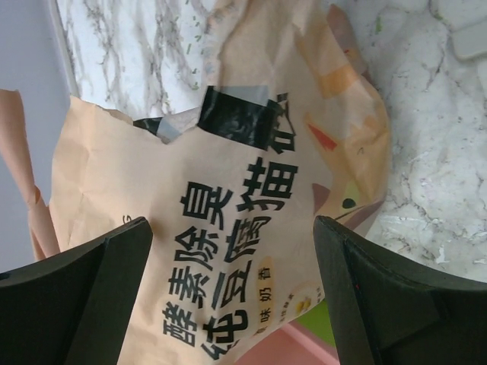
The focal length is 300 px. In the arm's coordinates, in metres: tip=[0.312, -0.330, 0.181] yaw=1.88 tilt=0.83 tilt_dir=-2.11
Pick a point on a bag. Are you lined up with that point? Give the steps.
Bag: at (286, 146)
Going straight down, the gripper lands at: (231, 223)
Error right in the image ≈ 0.022 m
Error up in the image ≈ 0.039 m
Image right, in the arm's axes = (cos(yaw), sin(yaw)) = (cos(1.88), sin(1.88)) = (-0.304, 0.953)
Image up, in the arm's axes = (-sin(yaw), cos(yaw)) = (-0.953, -0.304)
Move = error right × image right + error up × image up = 0.022 × (-0.304, 0.953) + 0.039 × (-0.953, -0.304) = (-0.044, 0.009) m
New position = tip + move = (0.312, -0.330) + (-0.044, 0.009) = (0.268, -0.321) m
Distance to move = √((-0.044)² + 0.009²) = 0.045 m
Lined up (within 0.02 m)? 0.045 ≥ 0.02, so no
